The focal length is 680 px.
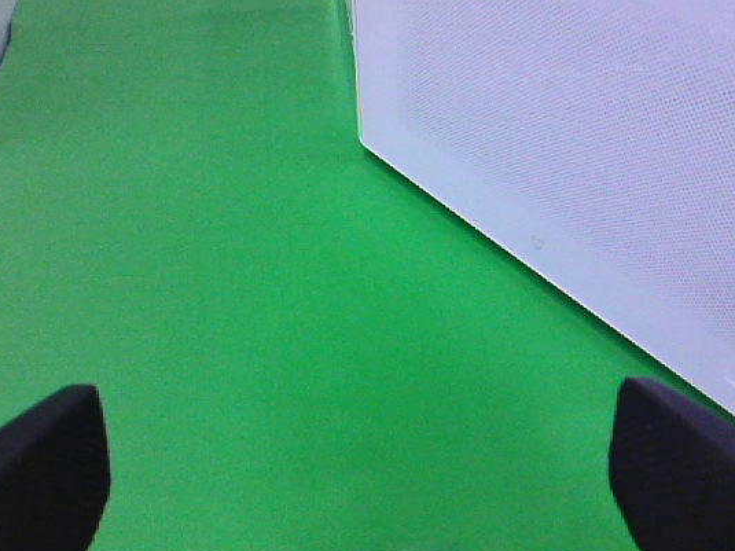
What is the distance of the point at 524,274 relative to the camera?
1.507 ft

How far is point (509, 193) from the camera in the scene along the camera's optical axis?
426 mm

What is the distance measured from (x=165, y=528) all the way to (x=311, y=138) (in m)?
0.322

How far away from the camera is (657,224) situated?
0.345 meters

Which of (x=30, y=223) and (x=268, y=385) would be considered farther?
(x=30, y=223)

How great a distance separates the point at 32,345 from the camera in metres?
0.441

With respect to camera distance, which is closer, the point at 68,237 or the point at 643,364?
the point at 643,364

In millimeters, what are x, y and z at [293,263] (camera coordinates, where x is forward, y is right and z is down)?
(475, -52, -9)

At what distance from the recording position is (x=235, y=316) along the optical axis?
0.448 meters

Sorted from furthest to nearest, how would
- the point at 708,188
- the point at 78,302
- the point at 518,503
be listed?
the point at 78,302 → the point at 518,503 → the point at 708,188

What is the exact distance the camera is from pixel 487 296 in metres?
0.449

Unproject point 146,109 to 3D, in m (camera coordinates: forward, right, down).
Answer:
(0.598, -0.196, -0.147)

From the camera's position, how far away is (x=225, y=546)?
0.355m

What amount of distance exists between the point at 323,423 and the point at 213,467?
0.214 feet

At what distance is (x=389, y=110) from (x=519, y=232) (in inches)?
5.10

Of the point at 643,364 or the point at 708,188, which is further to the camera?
the point at 643,364

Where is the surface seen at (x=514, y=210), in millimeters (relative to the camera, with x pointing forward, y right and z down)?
(432, 94, -41)

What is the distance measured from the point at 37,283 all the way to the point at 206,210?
127 mm

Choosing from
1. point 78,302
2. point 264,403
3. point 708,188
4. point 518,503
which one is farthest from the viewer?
point 78,302

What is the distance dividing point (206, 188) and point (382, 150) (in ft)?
0.462

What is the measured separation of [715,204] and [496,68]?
13.5cm

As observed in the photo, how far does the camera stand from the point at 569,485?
0.366 meters

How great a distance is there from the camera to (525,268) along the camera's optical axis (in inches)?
18.17
